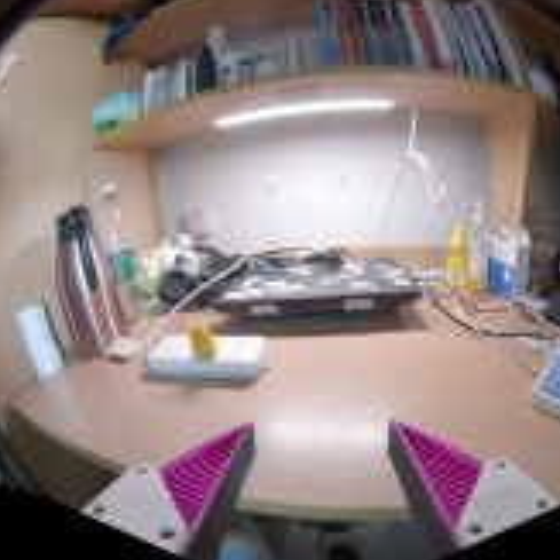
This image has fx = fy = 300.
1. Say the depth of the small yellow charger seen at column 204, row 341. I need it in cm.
~37.9 cm
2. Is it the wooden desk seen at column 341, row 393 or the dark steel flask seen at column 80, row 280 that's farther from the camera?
The dark steel flask
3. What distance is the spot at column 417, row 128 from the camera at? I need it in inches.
~30.0 in
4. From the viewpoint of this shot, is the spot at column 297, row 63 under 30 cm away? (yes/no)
No
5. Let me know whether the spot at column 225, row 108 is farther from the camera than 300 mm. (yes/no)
Yes
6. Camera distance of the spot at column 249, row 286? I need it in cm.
~56.9 cm
